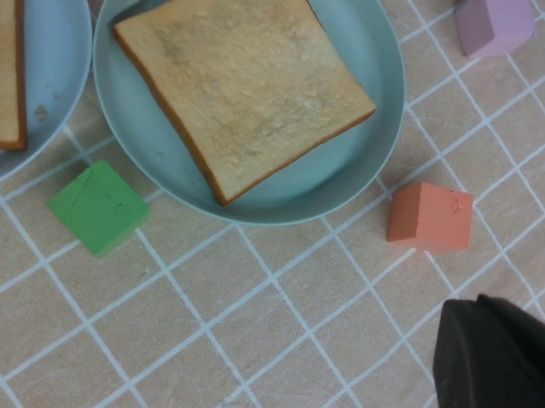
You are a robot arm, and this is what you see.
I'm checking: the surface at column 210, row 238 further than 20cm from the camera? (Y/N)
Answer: Y
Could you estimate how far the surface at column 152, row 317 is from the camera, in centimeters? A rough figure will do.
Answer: 28
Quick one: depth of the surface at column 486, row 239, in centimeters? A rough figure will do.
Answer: 35
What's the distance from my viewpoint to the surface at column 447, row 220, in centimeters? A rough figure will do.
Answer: 30
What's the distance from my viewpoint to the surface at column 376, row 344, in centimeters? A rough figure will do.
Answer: 31
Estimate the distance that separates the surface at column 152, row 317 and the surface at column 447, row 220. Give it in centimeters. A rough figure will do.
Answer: 18
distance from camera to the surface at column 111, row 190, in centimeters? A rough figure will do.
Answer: 26
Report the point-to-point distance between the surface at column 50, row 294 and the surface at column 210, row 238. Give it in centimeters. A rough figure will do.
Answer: 9
